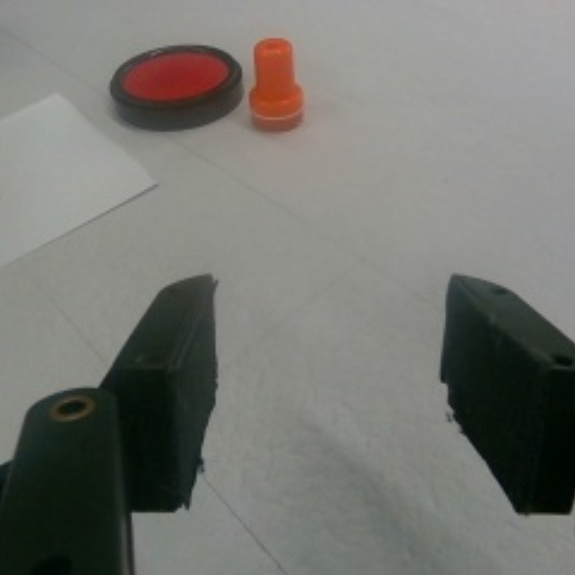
For a two-finger grasp, how wide is the small orange peg, in cm? A rough figure will do.
Around 2 cm
What length does the small orange peg have, in cm? A rough figure will do.
Around 4 cm
Need depth of the small orange peg from the camera. Report lengths in cm. A rough figure will do.
Around 24 cm
